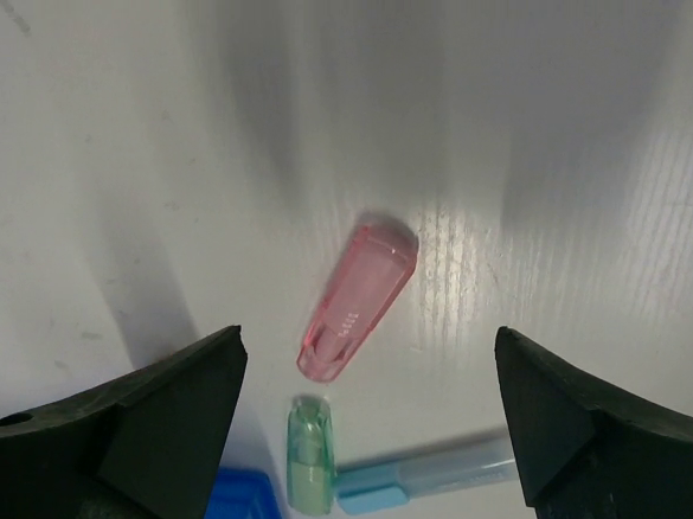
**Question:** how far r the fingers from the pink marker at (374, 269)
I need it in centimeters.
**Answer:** The gap is 3.9 cm.

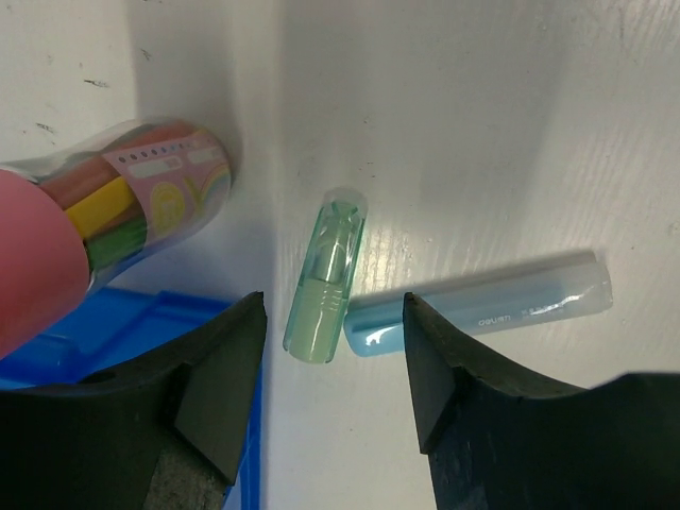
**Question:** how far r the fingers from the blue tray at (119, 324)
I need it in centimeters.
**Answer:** The gap is 10.8 cm.

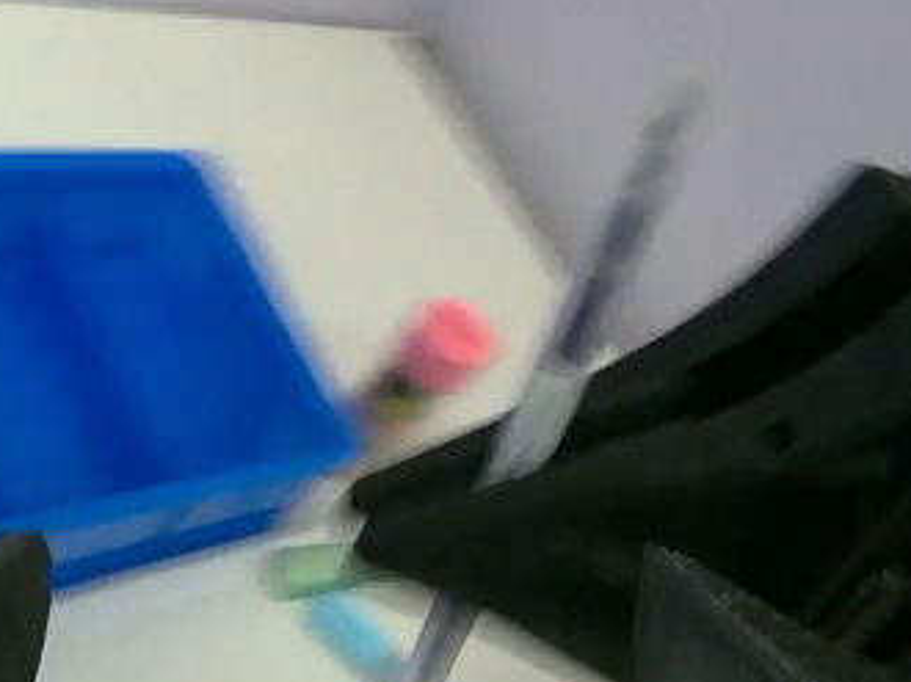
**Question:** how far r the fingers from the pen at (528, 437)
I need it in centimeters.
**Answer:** The gap is 7.8 cm.

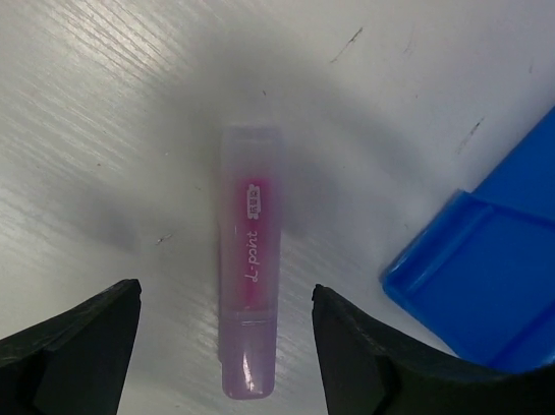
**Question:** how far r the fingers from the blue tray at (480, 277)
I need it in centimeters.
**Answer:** The gap is 9.7 cm.

